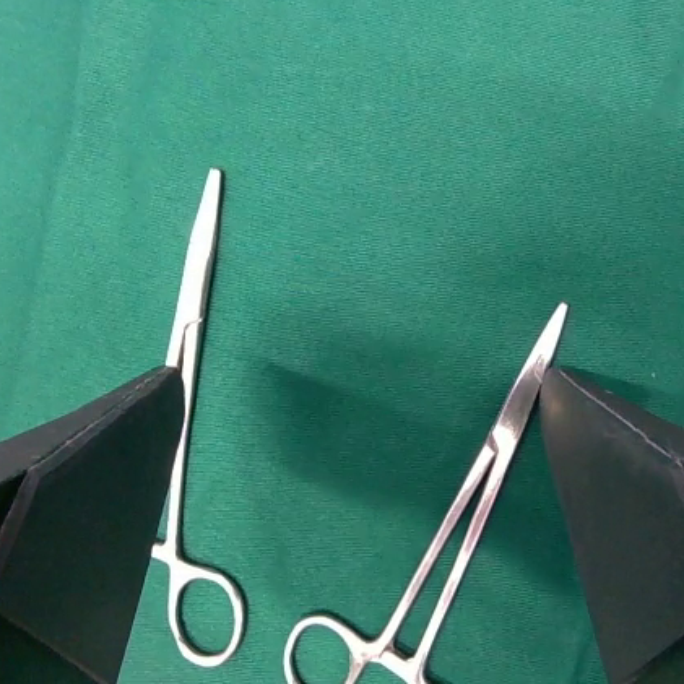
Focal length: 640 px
Operator: Sideways distance, fingertips to the thin silver instrument near (377, 650)? I need it in cm.
Robot: right: 0.7 centimetres
